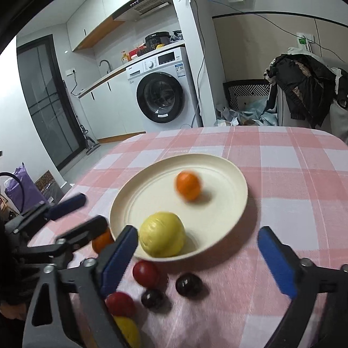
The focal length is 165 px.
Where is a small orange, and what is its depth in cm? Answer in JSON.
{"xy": [188, 185], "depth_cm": 21.9}
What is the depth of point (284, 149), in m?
0.289
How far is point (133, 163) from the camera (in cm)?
38.0
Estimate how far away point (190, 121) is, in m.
1.342
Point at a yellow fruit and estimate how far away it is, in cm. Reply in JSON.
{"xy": [162, 234], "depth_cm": 15.3}
